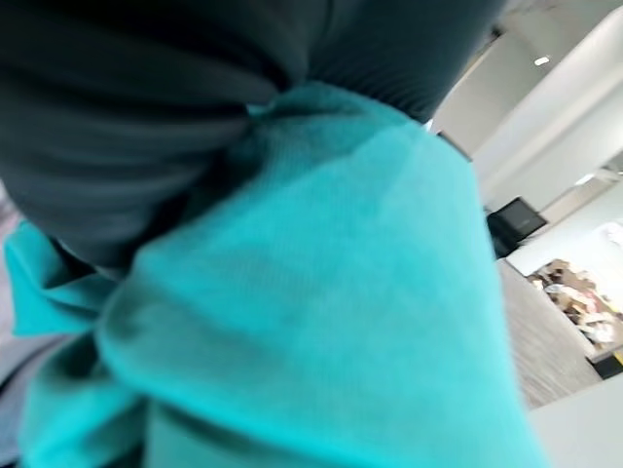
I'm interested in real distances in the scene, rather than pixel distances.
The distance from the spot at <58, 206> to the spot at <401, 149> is 75 millimetres.
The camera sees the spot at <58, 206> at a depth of 61 millimetres.
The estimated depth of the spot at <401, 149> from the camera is 73 millimetres.
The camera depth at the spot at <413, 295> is 67 millimetres.
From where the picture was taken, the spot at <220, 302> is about 61 millimetres away.
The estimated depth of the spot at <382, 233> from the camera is 68 millimetres.
